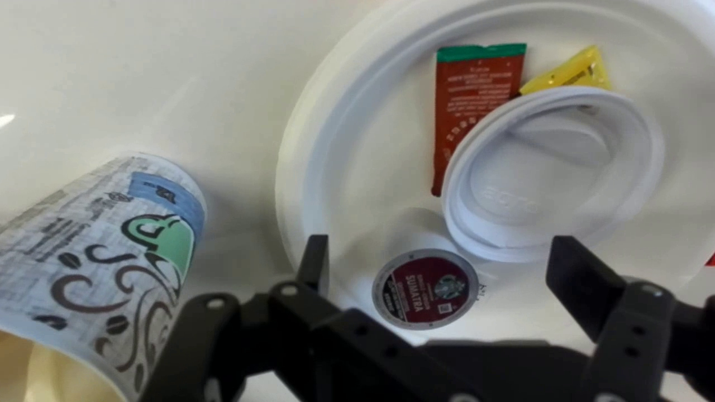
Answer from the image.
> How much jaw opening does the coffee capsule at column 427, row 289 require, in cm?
4.6 centimeters
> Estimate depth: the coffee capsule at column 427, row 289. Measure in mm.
190 millimeters
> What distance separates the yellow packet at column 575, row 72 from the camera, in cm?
17.1 centimeters
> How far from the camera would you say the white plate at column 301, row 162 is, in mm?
184 millimeters
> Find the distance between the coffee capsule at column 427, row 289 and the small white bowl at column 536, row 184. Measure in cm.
7.1 centimeters
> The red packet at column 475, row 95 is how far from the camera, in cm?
17.6 centimeters
